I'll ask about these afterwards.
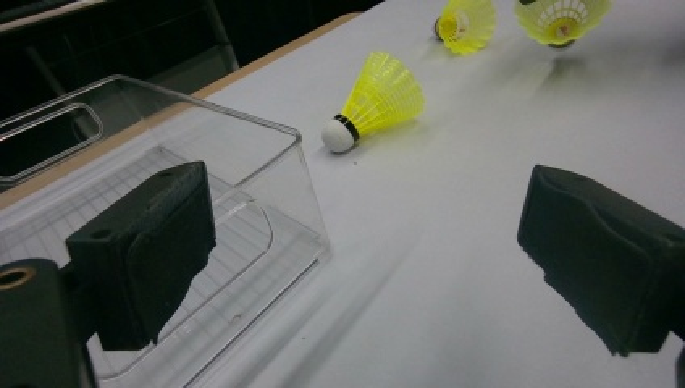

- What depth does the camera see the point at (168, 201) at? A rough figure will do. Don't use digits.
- seventy-six millimetres
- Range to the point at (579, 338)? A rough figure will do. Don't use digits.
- one hundred forty-five millimetres
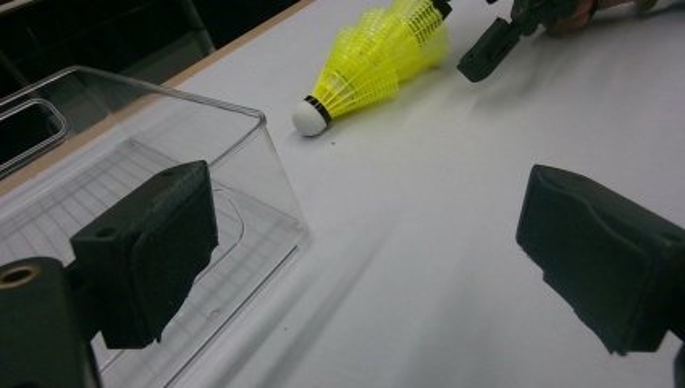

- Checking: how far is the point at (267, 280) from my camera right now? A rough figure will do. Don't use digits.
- one hundred eighty-six millimetres
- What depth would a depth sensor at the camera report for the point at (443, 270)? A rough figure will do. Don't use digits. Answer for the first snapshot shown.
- one hundred eighty-three millimetres
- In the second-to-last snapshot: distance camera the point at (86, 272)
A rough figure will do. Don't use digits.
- sixty-one millimetres
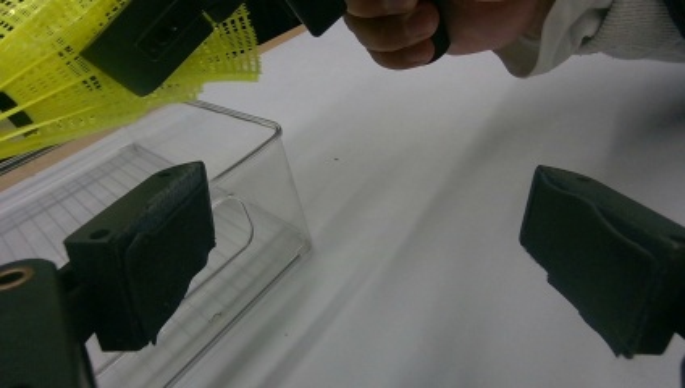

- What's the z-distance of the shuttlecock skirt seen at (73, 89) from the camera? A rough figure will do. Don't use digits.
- one hundred twenty millimetres
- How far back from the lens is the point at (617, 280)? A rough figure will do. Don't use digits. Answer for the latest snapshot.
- sixty-six millimetres
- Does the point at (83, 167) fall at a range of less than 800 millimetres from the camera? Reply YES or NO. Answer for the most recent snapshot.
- YES
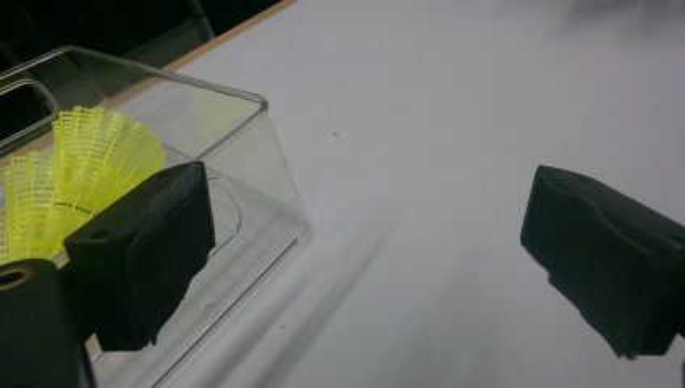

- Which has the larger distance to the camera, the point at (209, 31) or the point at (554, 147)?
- the point at (209, 31)
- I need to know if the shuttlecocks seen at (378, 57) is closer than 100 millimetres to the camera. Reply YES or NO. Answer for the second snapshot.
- NO
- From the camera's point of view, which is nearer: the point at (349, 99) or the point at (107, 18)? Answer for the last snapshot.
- the point at (349, 99)
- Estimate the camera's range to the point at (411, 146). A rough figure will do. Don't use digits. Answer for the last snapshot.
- two hundred twenty-eight millimetres
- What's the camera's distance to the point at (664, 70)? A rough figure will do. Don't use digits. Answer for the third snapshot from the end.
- two hundred thirty-nine millimetres
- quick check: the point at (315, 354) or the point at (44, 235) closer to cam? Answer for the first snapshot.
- the point at (315, 354)
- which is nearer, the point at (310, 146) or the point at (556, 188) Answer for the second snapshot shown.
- the point at (556, 188)
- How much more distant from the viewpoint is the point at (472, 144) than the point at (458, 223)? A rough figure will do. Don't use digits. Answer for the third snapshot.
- fifty-seven millimetres
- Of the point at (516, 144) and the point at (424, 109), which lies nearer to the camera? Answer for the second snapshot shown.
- the point at (516, 144)
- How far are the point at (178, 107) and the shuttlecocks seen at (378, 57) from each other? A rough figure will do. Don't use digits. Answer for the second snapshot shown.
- one hundred forty-seven millimetres
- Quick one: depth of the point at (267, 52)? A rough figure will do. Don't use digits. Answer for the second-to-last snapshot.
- five hundred twenty-two millimetres
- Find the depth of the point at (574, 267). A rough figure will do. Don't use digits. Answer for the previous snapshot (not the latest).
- seventy-seven millimetres
